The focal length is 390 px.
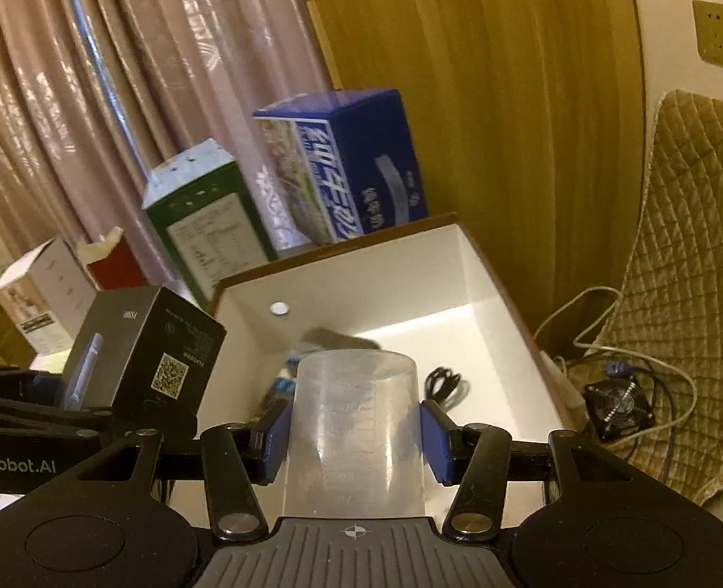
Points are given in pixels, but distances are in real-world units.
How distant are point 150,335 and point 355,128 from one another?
0.305 m

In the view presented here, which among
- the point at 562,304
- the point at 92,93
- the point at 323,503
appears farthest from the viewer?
the point at 92,93

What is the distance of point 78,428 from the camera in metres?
0.109

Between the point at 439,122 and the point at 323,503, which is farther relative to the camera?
the point at 439,122

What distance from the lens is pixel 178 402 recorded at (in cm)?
15.9

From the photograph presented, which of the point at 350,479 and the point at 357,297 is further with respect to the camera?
the point at 357,297

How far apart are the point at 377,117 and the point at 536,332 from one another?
556 millimetres

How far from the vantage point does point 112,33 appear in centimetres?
97.8

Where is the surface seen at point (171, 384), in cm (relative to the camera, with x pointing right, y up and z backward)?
(-8.3, -3.9, -15.8)

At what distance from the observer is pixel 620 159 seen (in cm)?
56.5

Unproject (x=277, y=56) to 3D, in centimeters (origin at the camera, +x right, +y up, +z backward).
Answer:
(-27.9, 81.5, -116.4)

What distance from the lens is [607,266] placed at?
702 mm

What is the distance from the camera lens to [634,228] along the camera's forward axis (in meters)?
0.647

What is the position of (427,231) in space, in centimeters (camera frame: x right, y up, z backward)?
(6.2, 5.9, -37.0)

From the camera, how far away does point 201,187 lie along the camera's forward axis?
0.425 metres

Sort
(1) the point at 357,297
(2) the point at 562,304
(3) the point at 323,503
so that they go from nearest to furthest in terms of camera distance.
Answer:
(3) the point at 323,503 → (1) the point at 357,297 → (2) the point at 562,304

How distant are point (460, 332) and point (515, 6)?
464mm

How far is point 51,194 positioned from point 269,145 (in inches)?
54.20

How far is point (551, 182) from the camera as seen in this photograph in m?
0.594

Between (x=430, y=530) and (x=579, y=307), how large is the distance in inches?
32.00

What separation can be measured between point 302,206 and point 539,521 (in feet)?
1.885

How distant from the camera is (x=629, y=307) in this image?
604mm
